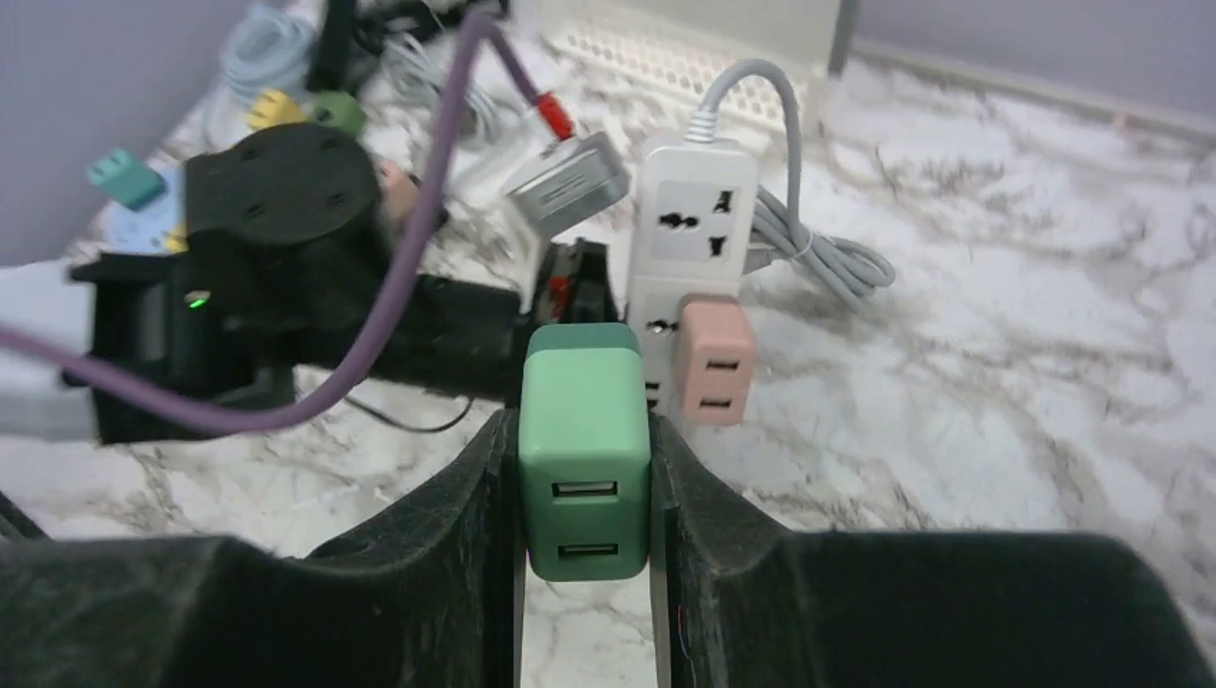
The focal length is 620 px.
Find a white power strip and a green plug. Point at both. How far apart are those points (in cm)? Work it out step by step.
White power strip: pixel (699, 178), depth ~ 25.1 cm
Green plug: pixel (584, 423), depth ~ 12.4 cm
Gap across the image ~ 9.3 cm
Depth gap = 25.1 - 12.4 = 12.7 cm
Straight-line distance = sqrt(gap across the image**2 + depth gap**2) = sqrt(9.3**2 + 12.7**2) = 15.7 cm
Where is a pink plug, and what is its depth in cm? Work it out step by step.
Position in the image: (716, 347)
Edges: (709, 422), (721, 297)
Apparent span = sqrt((721 - 709)**2 + (422 - 297)**2) = 126 px
Real span ~ 5.3 cm
Depth = focal length * real span / apparent span = 620 * 5.3 / 126 = 26.1 cm
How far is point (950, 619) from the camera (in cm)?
3.1
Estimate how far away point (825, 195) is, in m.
0.504
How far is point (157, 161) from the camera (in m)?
0.678
